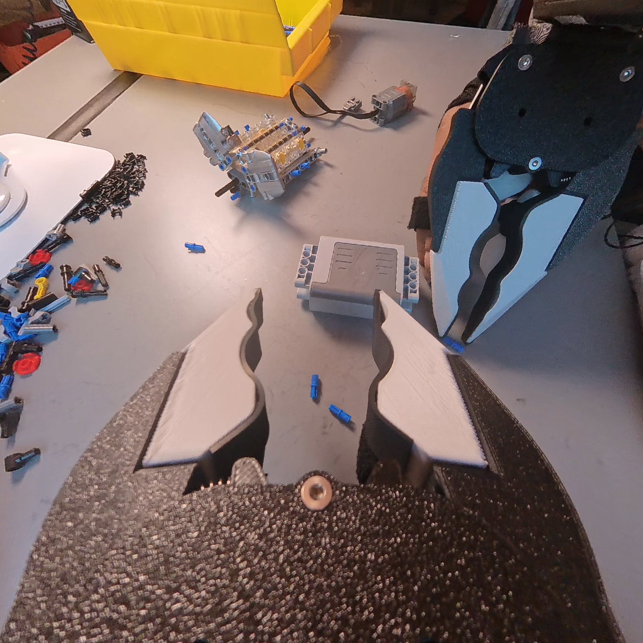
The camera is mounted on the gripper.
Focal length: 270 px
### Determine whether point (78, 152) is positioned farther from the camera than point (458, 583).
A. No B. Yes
B

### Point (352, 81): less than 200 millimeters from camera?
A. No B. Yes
A

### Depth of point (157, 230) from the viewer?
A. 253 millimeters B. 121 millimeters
A

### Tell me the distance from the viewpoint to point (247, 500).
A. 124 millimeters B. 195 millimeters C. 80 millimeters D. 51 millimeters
D

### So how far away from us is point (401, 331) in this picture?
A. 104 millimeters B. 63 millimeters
A

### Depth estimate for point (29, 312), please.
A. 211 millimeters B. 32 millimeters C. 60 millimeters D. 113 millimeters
A

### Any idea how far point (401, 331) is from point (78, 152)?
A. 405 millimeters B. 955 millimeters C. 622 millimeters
A

